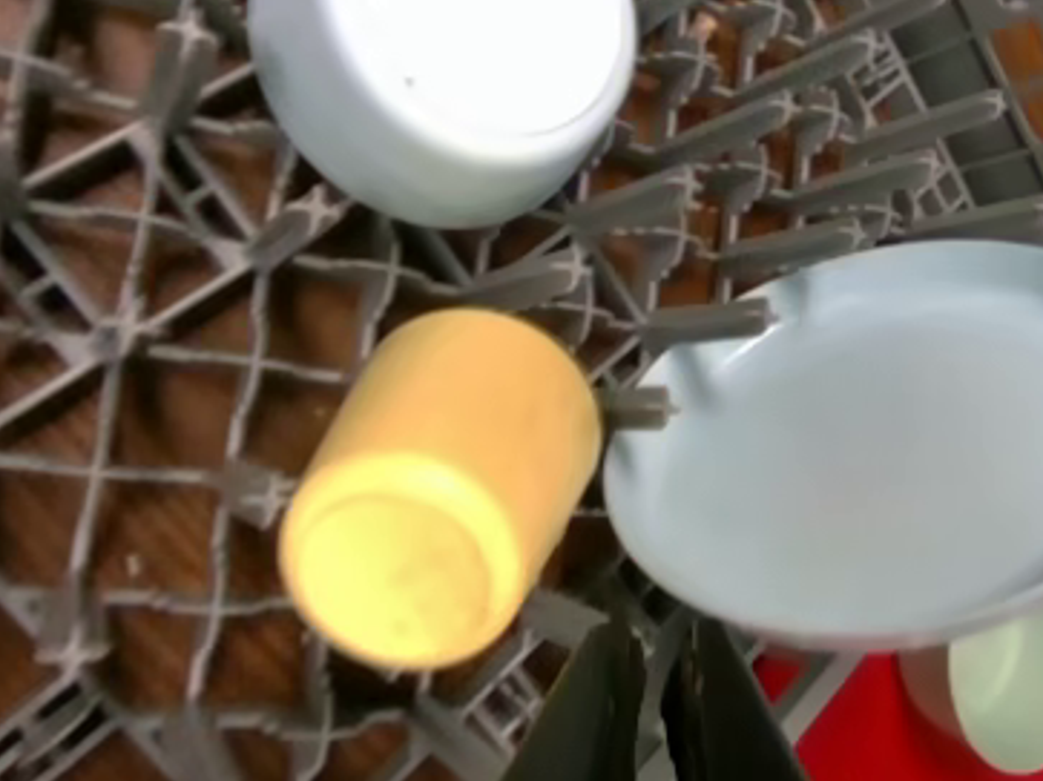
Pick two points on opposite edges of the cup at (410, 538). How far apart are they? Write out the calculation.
Real span ~ 9.0 cm
Opposite edges: (343, 651), (536, 331)
Span in the image = sqrt((536 - 343)**2 + (651 - 331)**2) = 374 px
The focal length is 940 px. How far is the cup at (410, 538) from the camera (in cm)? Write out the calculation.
Distance from the camera = focal length * real span / span in the image = 940 * 9.0 / 374 = 22.6 cm
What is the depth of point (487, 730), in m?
0.335
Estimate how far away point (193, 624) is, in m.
0.295
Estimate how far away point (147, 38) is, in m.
0.295
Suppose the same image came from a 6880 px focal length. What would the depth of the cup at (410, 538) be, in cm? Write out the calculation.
Distance from the camera = focal length * real span / span in the image = 6880 * 9.0 / 374 = 165.6 cm
